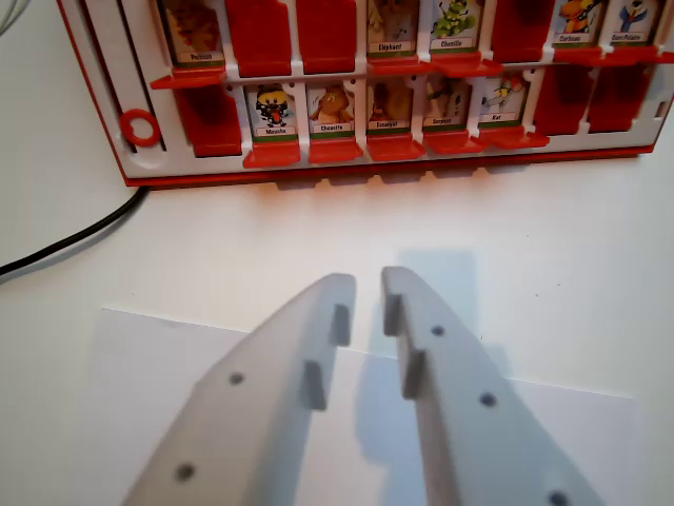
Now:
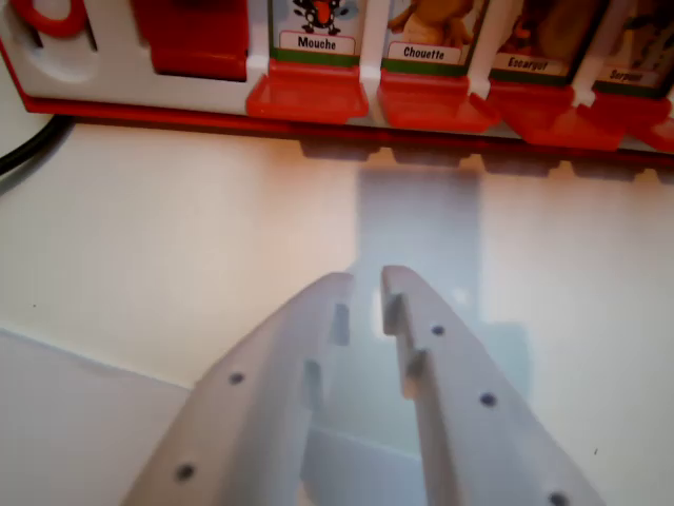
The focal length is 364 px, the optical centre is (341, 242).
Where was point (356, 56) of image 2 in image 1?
[296, 134]
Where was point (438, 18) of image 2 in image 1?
[334, 111]
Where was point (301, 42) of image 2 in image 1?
[268, 132]
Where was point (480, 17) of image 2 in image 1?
[353, 107]
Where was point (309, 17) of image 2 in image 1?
[269, 120]
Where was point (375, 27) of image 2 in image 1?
[302, 120]
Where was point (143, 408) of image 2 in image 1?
[201, 345]
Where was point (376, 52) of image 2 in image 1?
[305, 131]
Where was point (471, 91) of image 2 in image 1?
[356, 142]
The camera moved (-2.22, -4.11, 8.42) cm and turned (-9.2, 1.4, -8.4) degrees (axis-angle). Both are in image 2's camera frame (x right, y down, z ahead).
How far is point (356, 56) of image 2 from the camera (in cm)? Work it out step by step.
In image 1: (296, 134)
Lens distortion: small
Without the rotation = (296, 134) rotated by (9.2, -1.4, 8.4) degrees = (306, 60)
Parallax in x = 306 - 356 = -50 px
Pixels from centre = 306 - 341 = -35 px
Depth = (focal length × move right - pixels from centre × move ahead) / parallax = (364 × (-2.22) - (-35) × 8.42) / (-50) = (-808.08 - (-294.7)) / (-50) = -513.38 / (-50) = 10.3 cm
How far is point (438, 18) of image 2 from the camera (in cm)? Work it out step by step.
In image 1: (334, 111)
Lens distortion: small
Without the rotation = (334, 111) rotated by (9.2, -1.4, 8.4) degrees = (349, 40)
Parallax in x = 349 - 438 = -89 px
Pixels from centre = 349 - 341 = 8 px
Depth = (focal length × move right - pixels from centre × move ahead) / parallax = (364 × (-2.22) - 8 × 8.42) / (-89) = (-808.08 - 67.36) / (-89) = -875.44 / (-89) = 9.8 cm
